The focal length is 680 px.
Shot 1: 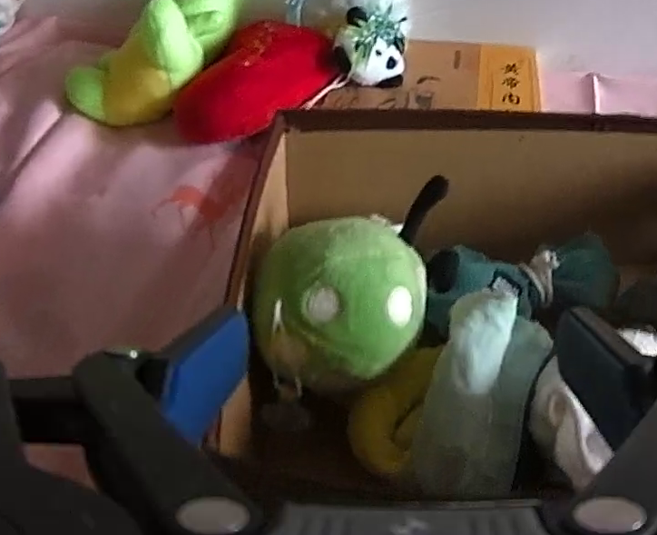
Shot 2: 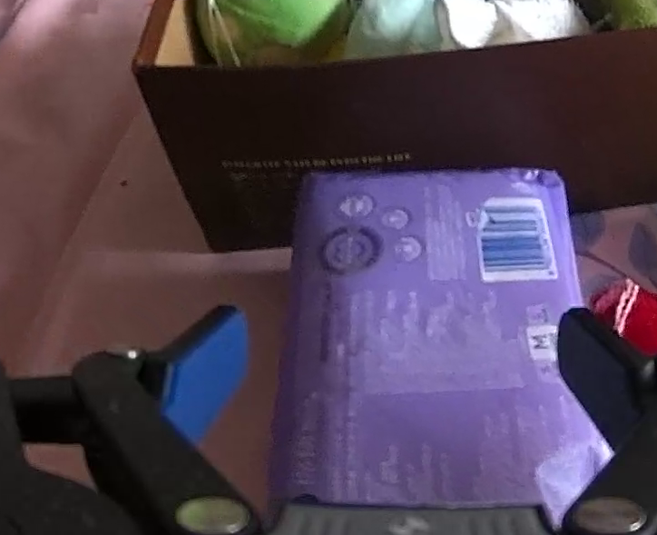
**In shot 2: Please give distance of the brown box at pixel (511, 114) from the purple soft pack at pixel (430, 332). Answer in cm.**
9

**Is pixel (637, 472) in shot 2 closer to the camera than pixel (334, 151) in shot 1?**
Yes

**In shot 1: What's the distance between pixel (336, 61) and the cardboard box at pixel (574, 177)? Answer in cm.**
26

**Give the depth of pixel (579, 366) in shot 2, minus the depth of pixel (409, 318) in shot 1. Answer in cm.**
-16

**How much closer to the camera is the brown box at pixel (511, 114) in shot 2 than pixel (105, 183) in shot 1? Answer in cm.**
27

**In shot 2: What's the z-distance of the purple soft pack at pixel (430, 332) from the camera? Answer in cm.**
20

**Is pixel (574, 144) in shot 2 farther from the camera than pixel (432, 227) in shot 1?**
No

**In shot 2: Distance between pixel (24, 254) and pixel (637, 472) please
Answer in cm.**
38

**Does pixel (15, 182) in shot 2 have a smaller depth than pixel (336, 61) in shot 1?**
Yes

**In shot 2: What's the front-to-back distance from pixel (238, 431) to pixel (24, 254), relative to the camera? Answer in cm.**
11

